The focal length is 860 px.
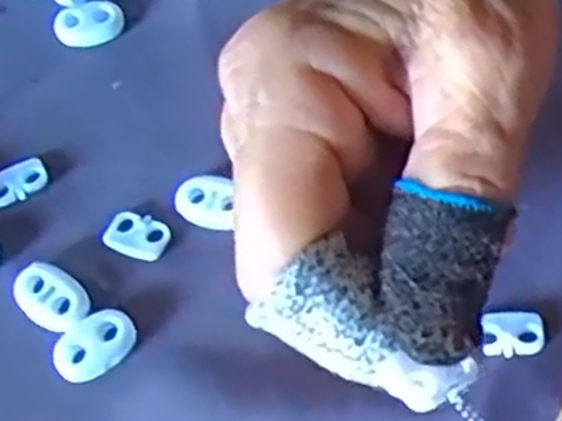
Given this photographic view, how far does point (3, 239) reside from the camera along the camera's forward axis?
258 millimetres

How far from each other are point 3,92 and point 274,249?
6.27 inches

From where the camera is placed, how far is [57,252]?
253mm

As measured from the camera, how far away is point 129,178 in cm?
26.2

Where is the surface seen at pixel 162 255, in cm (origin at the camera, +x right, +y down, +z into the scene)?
(-3.4, 1.3, 24.9)

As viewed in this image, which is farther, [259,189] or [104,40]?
[104,40]

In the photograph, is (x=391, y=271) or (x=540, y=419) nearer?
(x=391, y=271)

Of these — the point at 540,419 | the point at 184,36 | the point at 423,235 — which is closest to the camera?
the point at 423,235

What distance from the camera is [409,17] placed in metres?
0.165

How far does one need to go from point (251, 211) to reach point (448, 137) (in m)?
0.039

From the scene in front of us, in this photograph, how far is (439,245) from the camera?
6.06 inches

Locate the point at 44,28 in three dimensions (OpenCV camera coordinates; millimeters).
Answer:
(-79, -61, 289)

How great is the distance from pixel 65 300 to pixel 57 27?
97 millimetres

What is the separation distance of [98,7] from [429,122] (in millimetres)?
160

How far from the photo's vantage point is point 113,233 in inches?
9.96

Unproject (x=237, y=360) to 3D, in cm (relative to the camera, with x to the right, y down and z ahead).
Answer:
(-1.2, 4.0, 22.9)

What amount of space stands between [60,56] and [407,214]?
0.549ft

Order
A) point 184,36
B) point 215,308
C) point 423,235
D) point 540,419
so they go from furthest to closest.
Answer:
1. point 184,36
2. point 215,308
3. point 540,419
4. point 423,235

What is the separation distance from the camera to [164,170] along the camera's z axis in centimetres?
26.2

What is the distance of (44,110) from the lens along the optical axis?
0.909ft

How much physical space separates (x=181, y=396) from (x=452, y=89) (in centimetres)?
11.7

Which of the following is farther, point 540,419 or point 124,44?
point 124,44

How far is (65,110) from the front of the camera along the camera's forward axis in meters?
0.274
